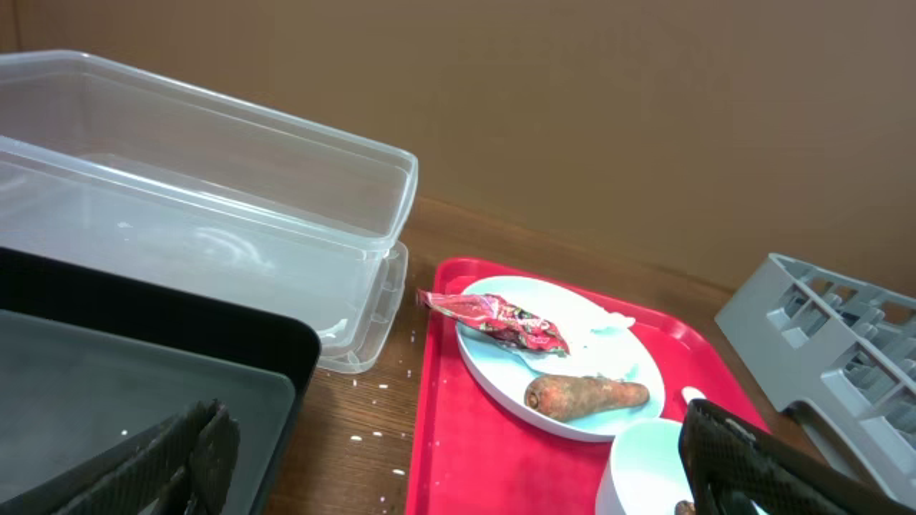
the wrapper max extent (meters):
0.111
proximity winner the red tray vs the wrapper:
red tray
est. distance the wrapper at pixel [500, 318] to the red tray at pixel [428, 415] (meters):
0.100
